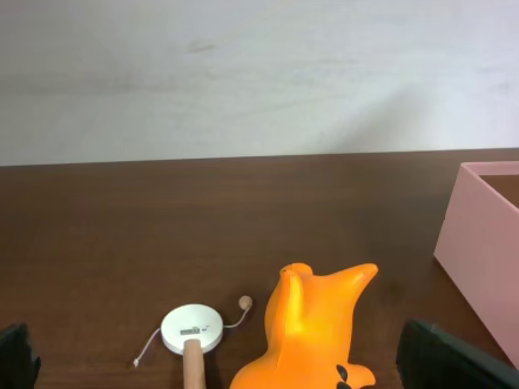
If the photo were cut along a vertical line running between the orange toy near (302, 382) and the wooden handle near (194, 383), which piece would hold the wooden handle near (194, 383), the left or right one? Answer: Left.
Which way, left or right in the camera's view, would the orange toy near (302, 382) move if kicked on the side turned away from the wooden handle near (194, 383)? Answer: Left.
